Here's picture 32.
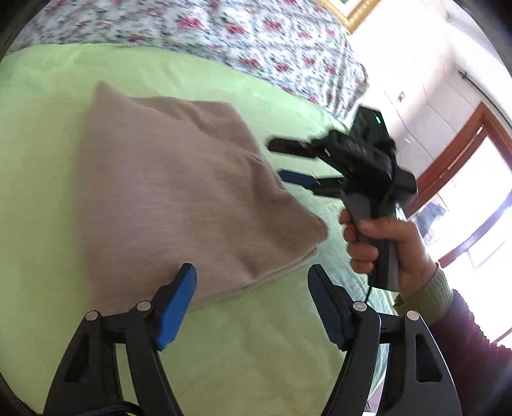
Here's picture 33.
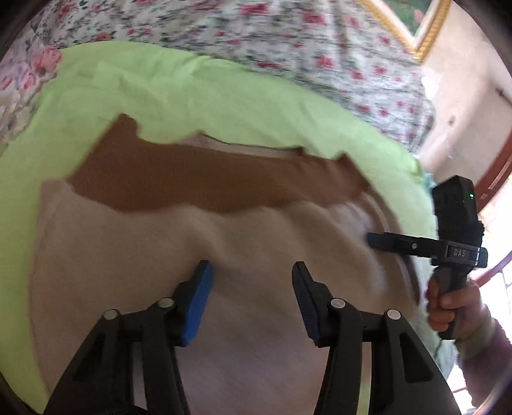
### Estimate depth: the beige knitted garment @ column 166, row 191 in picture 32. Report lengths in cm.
15.6 centimetres

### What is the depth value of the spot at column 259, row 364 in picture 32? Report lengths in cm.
13.8 centimetres

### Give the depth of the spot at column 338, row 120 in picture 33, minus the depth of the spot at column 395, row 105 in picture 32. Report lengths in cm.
-66.2 centimetres

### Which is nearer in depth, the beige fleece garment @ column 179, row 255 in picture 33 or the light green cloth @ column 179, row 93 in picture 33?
The beige fleece garment

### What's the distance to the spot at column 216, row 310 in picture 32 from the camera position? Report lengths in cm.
15.6 centimetres

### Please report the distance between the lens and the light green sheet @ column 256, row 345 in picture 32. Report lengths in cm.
15.0 centimetres

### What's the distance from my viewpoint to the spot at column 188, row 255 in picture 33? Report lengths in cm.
13.0 centimetres

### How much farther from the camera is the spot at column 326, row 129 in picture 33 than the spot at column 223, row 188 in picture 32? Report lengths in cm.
16.4 centimetres

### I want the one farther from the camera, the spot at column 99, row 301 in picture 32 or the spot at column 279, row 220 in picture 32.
The spot at column 279, row 220 in picture 32

